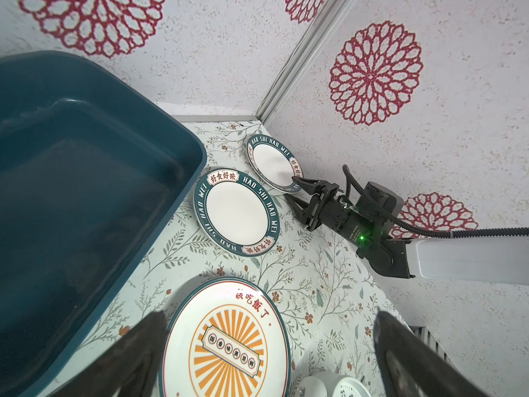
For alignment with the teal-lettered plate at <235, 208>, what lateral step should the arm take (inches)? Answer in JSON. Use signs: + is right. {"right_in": -2.4}
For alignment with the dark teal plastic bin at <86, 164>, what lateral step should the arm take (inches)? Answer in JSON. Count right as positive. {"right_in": -10.0}
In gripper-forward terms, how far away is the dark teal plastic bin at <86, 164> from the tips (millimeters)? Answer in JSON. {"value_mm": 239}
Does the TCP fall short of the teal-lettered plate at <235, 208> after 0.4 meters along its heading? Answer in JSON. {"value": false}
